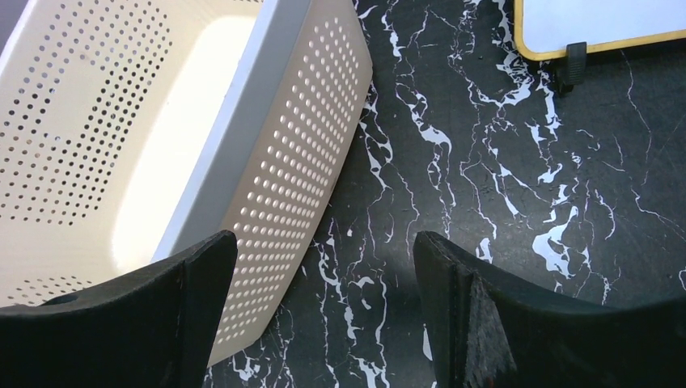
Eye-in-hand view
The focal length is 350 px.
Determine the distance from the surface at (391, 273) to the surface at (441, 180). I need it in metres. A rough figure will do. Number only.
0.10
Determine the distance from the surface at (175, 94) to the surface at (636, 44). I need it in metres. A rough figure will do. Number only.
0.46
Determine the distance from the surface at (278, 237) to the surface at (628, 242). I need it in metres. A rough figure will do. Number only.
0.27
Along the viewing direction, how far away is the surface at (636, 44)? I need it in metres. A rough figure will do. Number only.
0.27
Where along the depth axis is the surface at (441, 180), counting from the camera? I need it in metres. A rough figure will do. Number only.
0.32
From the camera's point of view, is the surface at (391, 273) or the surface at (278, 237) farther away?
surface at (391, 273)
